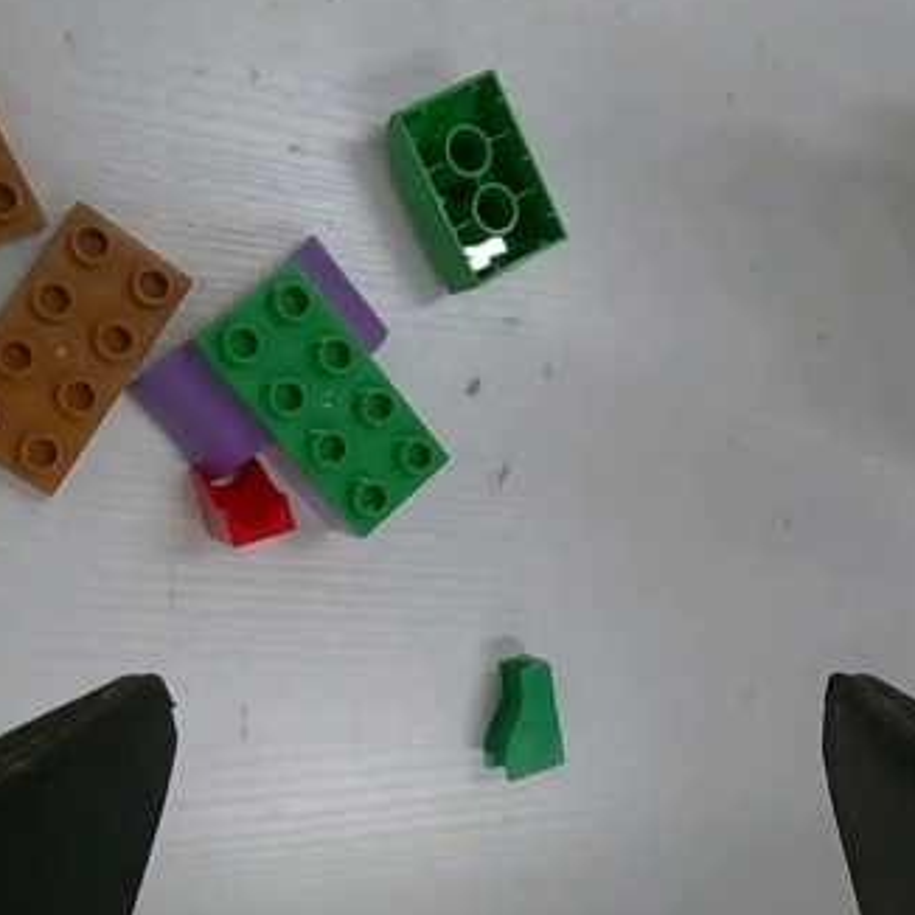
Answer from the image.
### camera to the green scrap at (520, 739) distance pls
32.1cm

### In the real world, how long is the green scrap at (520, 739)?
3.5cm

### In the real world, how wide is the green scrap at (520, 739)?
2.1cm

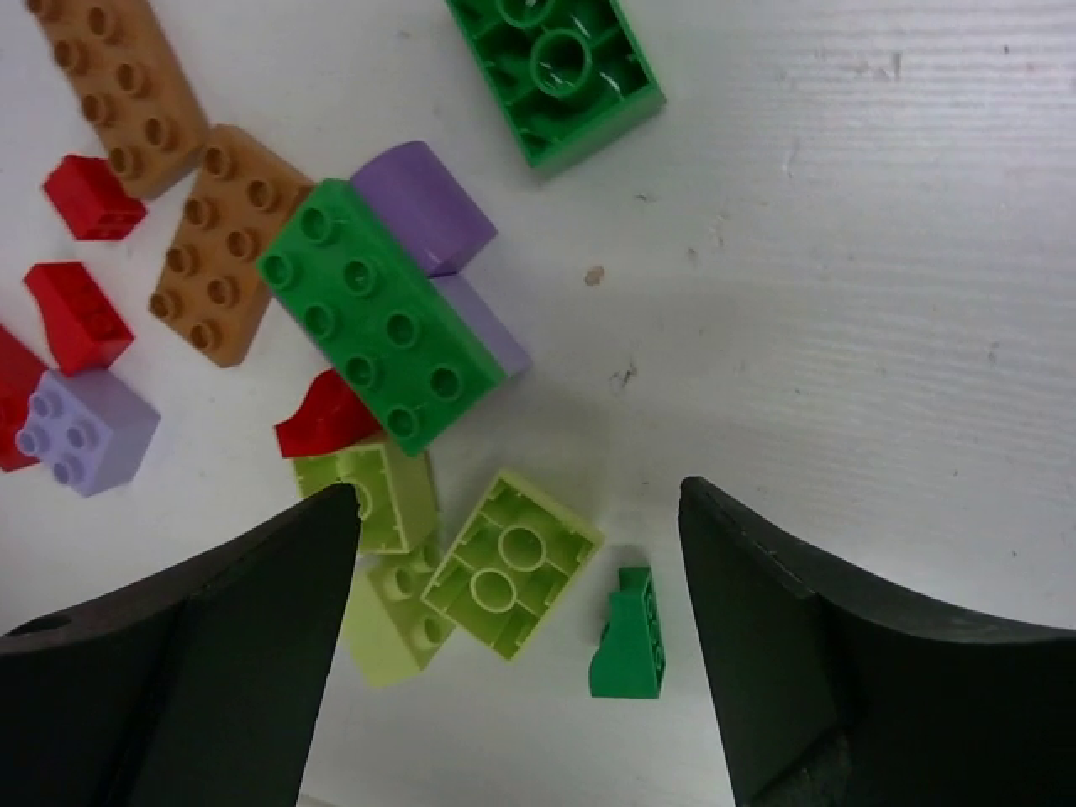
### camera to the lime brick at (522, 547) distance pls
17.6cm

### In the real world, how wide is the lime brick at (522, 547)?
3.1cm

